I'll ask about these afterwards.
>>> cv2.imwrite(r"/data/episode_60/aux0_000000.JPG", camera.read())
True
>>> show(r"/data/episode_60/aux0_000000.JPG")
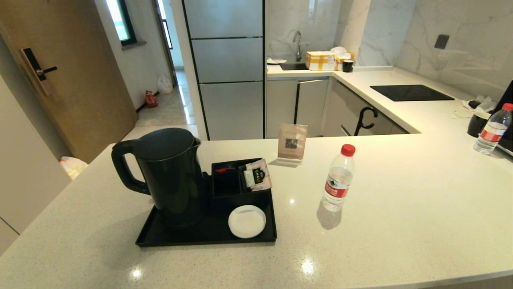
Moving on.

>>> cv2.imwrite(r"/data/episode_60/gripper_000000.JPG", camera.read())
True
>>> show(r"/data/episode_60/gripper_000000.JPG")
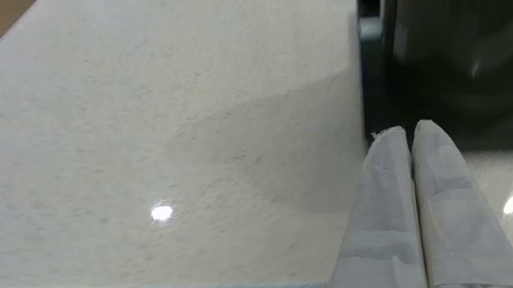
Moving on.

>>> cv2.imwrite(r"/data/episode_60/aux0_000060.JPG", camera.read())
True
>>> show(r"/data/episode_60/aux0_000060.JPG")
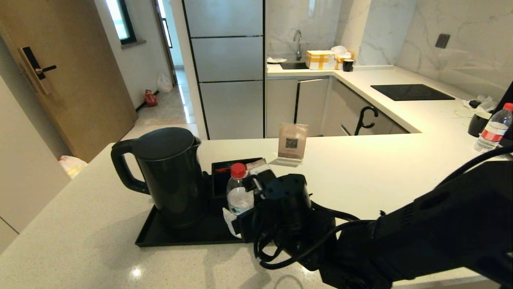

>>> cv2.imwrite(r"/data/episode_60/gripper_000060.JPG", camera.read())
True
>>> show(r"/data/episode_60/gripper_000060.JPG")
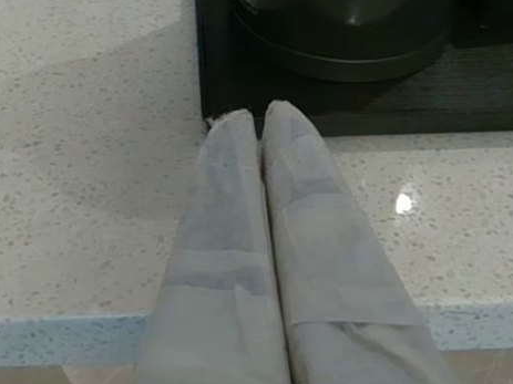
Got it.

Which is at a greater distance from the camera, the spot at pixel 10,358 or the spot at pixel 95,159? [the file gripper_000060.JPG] the spot at pixel 95,159
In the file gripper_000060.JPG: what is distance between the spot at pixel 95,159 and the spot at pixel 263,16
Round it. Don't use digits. twelve centimetres
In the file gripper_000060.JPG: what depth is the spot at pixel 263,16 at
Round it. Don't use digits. forty centimetres
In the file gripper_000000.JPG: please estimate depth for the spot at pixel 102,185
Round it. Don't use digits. forty-two centimetres
